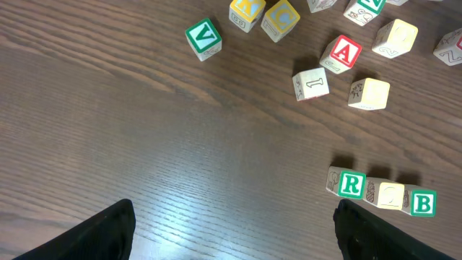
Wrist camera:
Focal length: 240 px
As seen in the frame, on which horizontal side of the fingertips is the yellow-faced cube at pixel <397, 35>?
right
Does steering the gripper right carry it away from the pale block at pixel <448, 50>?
no
